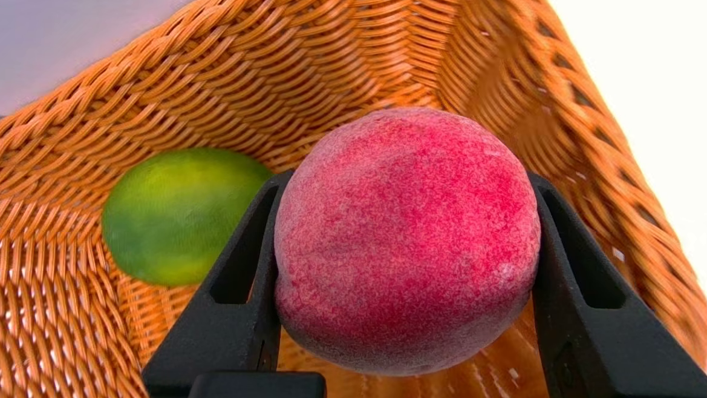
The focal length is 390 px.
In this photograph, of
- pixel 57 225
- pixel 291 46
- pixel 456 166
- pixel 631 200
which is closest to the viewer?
pixel 456 166

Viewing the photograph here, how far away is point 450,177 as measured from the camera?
0.275 feet

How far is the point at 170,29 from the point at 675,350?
7.34 inches

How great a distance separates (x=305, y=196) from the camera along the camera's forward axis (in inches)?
3.54

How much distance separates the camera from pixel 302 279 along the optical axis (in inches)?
3.35

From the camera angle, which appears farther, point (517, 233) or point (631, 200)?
point (631, 200)

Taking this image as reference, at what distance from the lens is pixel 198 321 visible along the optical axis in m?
0.077

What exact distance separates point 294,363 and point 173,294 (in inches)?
3.44

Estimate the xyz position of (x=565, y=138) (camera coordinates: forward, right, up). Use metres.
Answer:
(0.124, 0.069, 0.020)

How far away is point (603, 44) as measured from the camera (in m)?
0.202

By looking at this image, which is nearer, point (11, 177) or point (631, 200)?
point (631, 200)

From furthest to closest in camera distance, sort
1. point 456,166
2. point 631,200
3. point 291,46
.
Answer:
1. point 291,46
2. point 631,200
3. point 456,166

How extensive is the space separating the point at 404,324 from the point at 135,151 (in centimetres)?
17.9

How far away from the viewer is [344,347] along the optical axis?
0.086 m

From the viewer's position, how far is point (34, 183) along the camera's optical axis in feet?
0.657

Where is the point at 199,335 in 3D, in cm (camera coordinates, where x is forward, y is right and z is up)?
(7.4, -2.9, -2.6)

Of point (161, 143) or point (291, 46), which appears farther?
point (161, 143)

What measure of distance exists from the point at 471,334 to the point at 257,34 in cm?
14.3

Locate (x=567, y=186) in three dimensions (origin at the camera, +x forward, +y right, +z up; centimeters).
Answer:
(13.2, 7.4, 0.4)

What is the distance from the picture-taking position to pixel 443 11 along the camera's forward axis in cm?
15.8

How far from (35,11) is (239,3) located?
0.226ft

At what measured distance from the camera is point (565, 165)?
13.0cm

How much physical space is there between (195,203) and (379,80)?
109 millimetres
